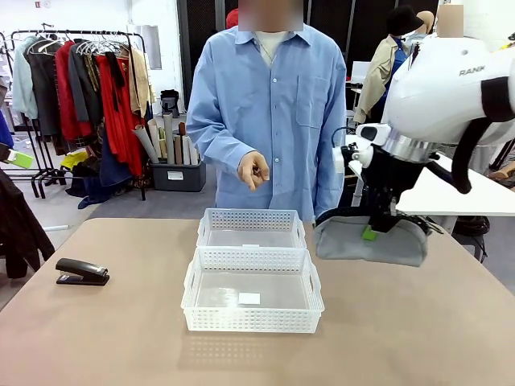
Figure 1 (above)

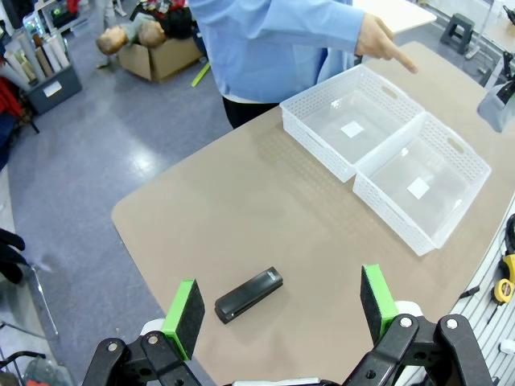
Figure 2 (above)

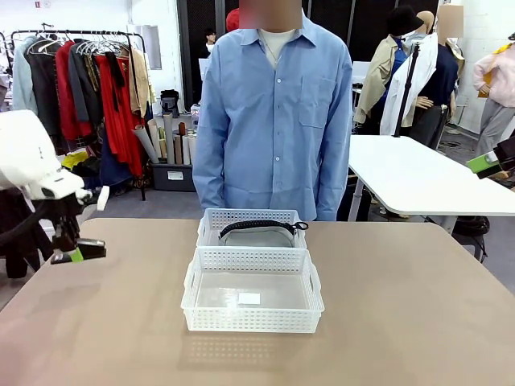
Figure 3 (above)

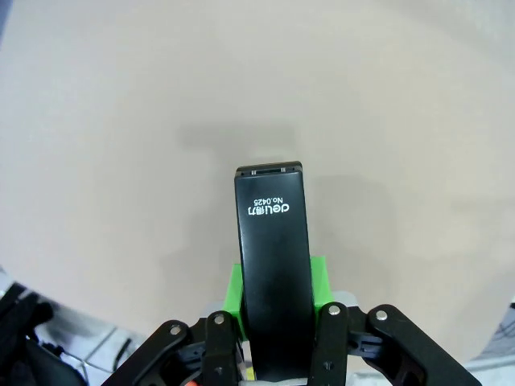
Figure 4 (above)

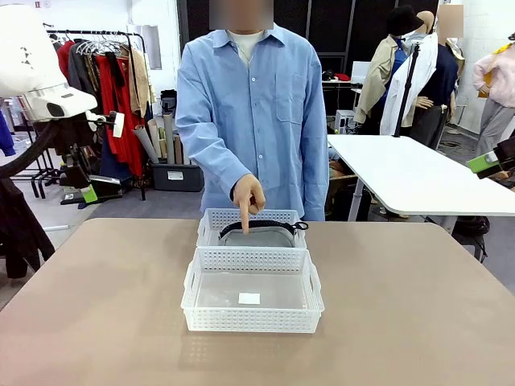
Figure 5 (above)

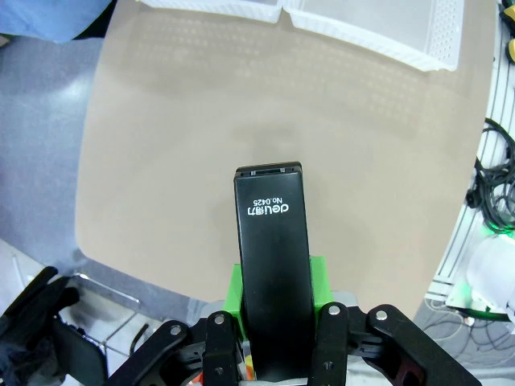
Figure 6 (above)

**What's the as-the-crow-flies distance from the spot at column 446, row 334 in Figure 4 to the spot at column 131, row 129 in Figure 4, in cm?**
35.7 cm

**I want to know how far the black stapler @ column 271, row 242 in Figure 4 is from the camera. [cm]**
11.3 cm

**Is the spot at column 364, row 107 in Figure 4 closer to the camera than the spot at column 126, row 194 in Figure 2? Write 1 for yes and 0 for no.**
1

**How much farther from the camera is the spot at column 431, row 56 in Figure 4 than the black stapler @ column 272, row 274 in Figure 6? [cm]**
6.6 cm

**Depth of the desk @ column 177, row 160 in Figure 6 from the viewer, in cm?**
39.7 cm

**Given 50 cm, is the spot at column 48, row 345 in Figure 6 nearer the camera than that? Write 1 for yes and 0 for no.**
0

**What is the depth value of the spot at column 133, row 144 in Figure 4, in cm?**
20.0 cm

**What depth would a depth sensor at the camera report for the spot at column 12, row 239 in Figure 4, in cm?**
22.5 cm

